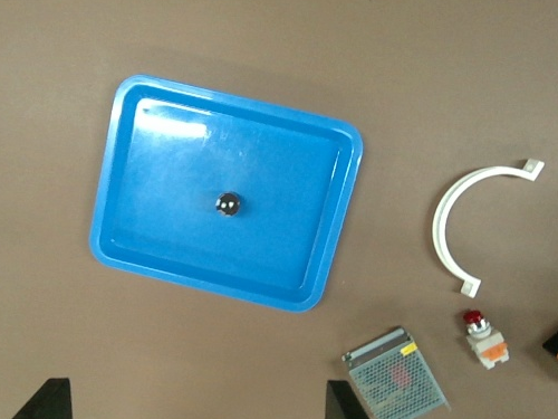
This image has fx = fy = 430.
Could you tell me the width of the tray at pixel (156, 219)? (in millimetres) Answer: Maybe 337mm.
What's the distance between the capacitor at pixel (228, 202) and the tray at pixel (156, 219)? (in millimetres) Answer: Around 119mm, point to point.
